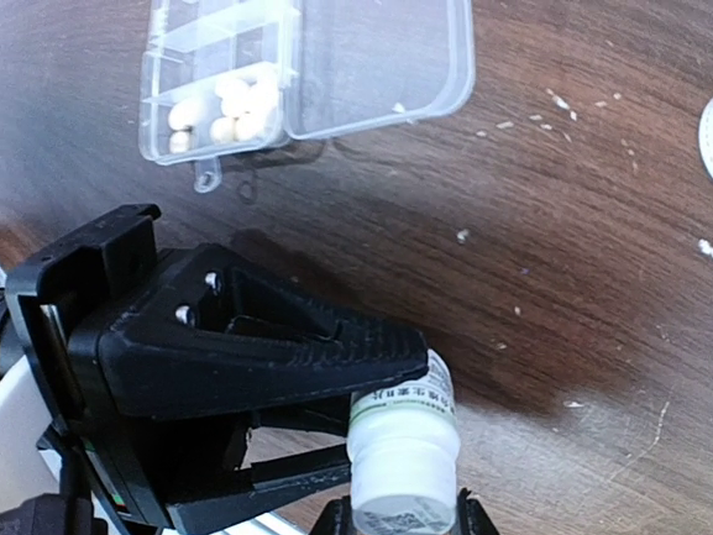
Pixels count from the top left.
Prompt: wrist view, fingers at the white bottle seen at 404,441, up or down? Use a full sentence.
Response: In image space, the end effector points at the white bottle seen at 404,441 after moving up.

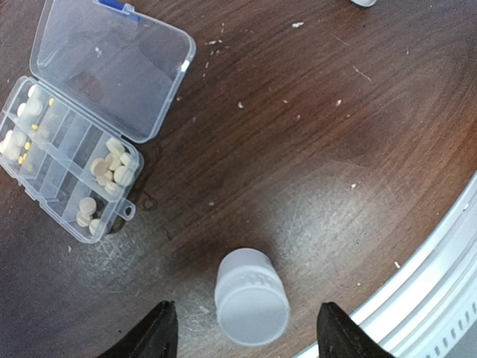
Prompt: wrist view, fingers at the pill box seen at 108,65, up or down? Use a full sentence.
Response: In image space, the end effector points at the pill box after moving up.

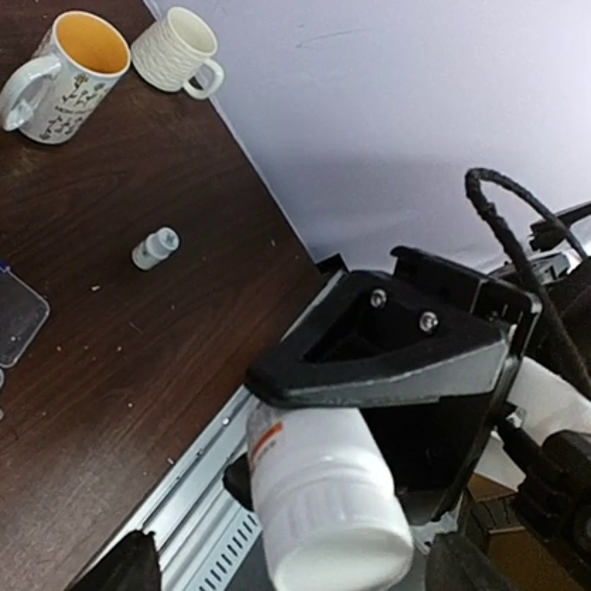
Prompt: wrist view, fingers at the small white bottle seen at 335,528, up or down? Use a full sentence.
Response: In image space, the end effector points at the small white bottle seen at 335,528 after moving up.

